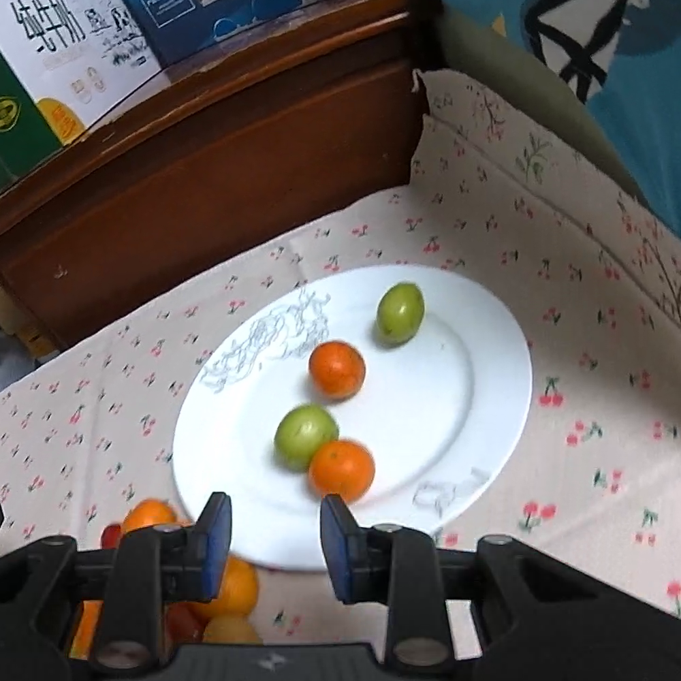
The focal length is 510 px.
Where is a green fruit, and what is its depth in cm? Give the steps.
Location: (306, 427)
Edge pixels: (280, 458), (326, 410)
Apparent span = √((326 − 280)² + (458 − 410)²) = 66 px
Actual span ≈ 3.3 cm
Depth = focal length × actual span / apparent span = 510 × 3.3 / 66 = 25.5 cm
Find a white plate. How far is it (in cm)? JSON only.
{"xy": [438, 411], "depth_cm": 24.4}
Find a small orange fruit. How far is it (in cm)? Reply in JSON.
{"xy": [238, 593], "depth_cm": 21.0}
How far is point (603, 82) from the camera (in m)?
0.14
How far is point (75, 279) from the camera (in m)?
0.46
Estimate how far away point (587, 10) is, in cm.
12.9
